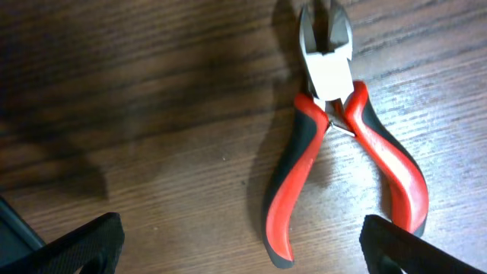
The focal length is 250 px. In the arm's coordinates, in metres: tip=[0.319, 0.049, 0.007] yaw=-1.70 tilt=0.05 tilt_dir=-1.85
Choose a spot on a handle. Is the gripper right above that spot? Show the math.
Handle: pixel (394, 160)
Where the gripper would land: (239, 196)
Offset right in the image ~ 0.058 m
Offset up in the image ~ 0.025 m
Image right, in the arm's axes = (cos(yaw), sin(yaw)) = (cos(-1.70), sin(-1.70)) = (-0.129, -0.992)
Image up, in the arm's axes = (-sin(yaw), cos(yaw)) = (0.992, -0.129)
Move = offset right * image right + offset up * image up = 0.058 * (-0.129, -0.992) + 0.025 * (0.992, -0.129) = (0.017, -0.061) m
Target = tip + move = (0.319, 0.049) + (0.017, -0.061) = (0.336, -0.012) m
Distance to move = sqrt(0.017**2 + (-0.061)**2) = 0.063 m
Lined up (within 0.02 m)? 0.063 >= 0.02, so no
